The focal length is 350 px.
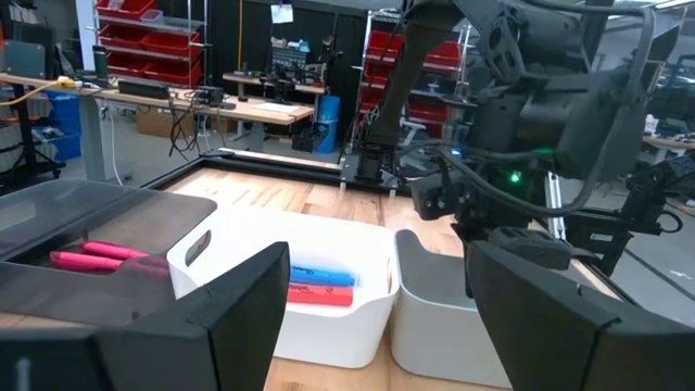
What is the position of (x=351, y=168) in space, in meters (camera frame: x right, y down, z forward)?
(0.002, -0.070, 0.823)

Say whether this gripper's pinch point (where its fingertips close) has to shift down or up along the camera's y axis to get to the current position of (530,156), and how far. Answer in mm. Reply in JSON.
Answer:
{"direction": "up", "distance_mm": 52}

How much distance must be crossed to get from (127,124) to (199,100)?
224.1cm

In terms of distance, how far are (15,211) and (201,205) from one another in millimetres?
180

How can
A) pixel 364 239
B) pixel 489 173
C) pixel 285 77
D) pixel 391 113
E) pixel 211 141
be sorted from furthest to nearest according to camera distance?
pixel 285 77, pixel 211 141, pixel 391 113, pixel 364 239, pixel 489 173

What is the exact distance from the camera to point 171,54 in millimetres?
3337

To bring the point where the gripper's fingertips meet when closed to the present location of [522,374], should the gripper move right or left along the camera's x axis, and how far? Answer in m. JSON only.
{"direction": "right", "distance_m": 0.029}

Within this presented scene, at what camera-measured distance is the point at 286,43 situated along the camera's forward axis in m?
3.424

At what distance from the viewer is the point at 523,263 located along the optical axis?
0.088 m

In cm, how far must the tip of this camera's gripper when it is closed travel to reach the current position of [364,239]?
27.4

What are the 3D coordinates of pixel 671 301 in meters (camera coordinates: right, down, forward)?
(1.859, 0.594, 2.015)

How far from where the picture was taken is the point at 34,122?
2538mm

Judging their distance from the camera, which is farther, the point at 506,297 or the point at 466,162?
the point at 466,162

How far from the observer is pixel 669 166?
702 millimetres

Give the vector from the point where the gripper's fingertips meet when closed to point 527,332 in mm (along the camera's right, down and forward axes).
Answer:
(29, 11, -32)

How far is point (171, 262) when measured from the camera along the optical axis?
27.6cm

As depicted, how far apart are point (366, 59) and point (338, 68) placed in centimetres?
29.9

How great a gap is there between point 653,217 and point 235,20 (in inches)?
144.50

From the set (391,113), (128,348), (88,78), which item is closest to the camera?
(128,348)

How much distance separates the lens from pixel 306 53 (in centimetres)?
349.1

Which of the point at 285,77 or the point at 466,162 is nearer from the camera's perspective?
the point at 466,162

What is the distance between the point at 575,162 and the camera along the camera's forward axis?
0.240 m

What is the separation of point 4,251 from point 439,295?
1.520ft

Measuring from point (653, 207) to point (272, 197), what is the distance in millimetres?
790

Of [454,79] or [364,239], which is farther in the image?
[454,79]

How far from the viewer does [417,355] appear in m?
0.302

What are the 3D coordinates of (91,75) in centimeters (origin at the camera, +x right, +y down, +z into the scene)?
(-169.2, -80.7, 227.3)
